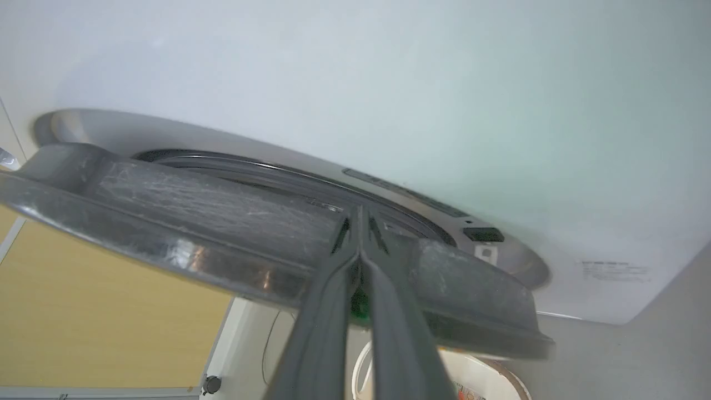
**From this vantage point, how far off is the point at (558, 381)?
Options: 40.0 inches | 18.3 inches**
18.3 inches

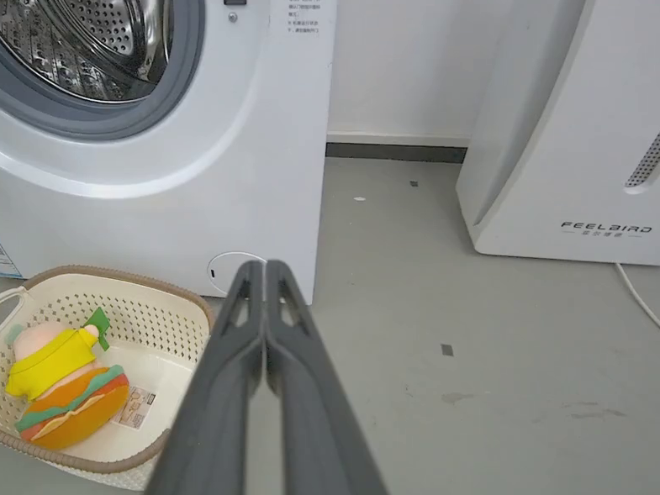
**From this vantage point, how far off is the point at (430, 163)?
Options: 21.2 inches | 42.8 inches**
42.8 inches

